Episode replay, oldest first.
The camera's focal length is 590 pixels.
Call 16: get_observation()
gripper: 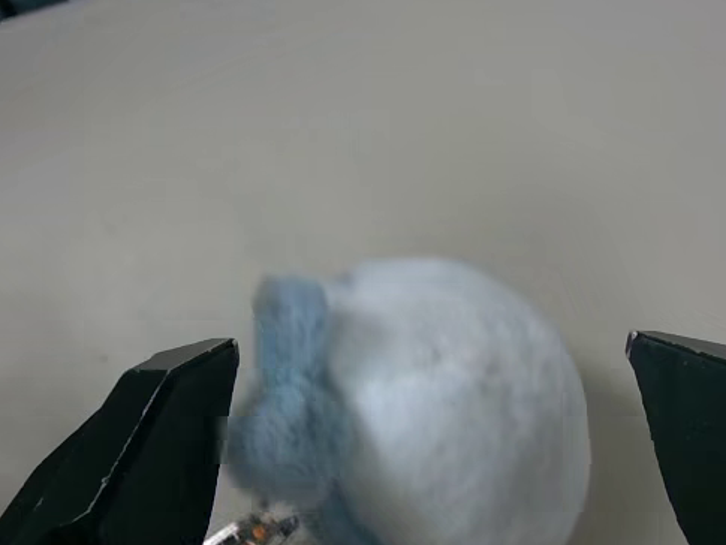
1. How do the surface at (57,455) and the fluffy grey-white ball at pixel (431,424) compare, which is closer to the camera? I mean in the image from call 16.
the surface at (57,455)
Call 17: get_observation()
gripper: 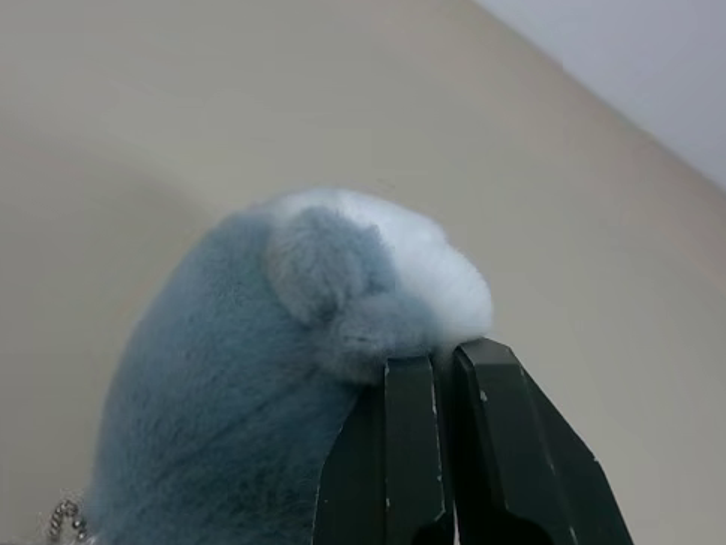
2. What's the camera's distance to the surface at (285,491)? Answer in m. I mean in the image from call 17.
0.084 metres
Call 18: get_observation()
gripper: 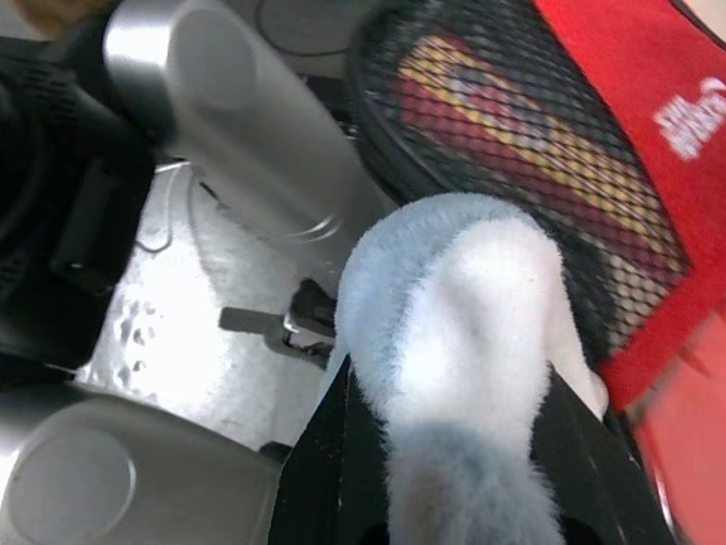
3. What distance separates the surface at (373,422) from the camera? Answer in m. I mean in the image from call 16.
0.089 metres
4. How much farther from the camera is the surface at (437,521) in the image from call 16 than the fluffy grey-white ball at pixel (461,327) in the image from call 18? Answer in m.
0.024 metres
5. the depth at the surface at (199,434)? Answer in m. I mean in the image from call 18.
0.345 metres
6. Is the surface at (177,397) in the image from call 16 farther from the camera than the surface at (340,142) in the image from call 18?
no
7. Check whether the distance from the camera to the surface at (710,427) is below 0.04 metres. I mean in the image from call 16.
no
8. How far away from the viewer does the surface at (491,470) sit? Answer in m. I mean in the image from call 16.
0.095 metres
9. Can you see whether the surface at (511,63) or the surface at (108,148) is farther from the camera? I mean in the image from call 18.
the surface at (108,148)
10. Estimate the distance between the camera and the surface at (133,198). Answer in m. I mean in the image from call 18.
0.305 metres
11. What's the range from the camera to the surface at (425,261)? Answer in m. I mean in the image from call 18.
0.071 metres
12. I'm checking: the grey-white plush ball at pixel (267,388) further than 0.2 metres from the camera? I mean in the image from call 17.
no
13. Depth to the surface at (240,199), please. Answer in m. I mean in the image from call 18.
0.400 metres
